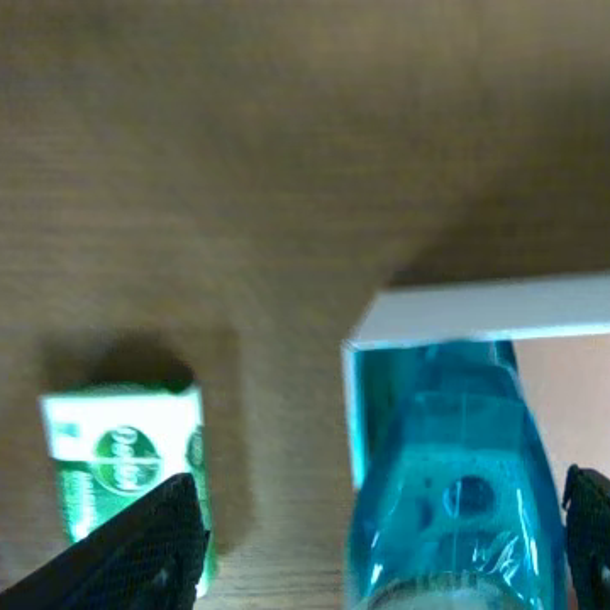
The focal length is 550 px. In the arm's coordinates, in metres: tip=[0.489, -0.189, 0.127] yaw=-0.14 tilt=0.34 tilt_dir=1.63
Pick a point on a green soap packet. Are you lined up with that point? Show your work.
Green soap packet: pixel (122, 429)
Where the gripper would land: (410, 350)
Offset right in the picture ≈ -0.109 m
Offset up in the picture ≈ -0.029 m
Picture right, in the arm's axes = (cos(yaw), sin(yaw)) = (cos(-0.14), sin(-0.14)) = (0.990, -0.140)
Picture up, in the arm's axes = (-sin(yaw), cos(yaw)) = (0.140, 0.990)
Move = offset right · picture right + offset up · picture up = -0.109 · (0.990, -0.140) + (-0.029) · (0.140, 0.990) = (-0.112, -0.013) m
Target = tip + move = (0.489, -0.189) + (-0.112, -0.013) = (0.377, -0.202) m
Distance to move = √((-0.112)² + (-0.013)²) = 0.113 m
Lined up (within 0.02 m)? 0.113 ≥ 0.02, so no
